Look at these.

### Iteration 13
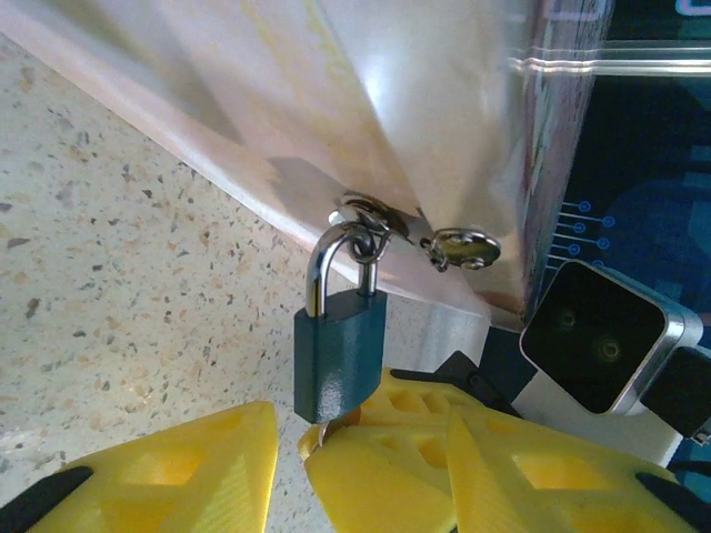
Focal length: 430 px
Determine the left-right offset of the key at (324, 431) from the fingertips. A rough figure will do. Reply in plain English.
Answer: Roughly 0.01 m left for the key at (324, 431).

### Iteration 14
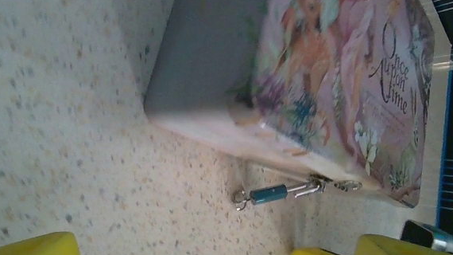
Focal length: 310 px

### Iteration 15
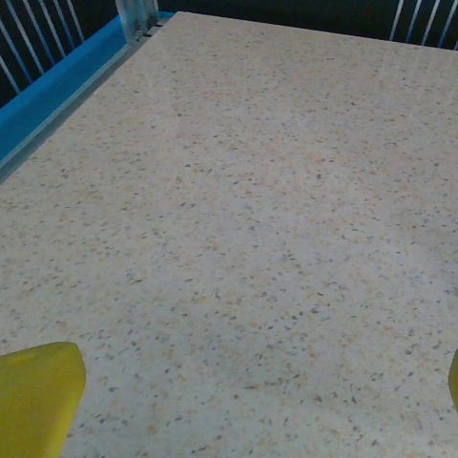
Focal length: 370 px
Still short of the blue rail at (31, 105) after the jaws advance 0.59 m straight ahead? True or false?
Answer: False
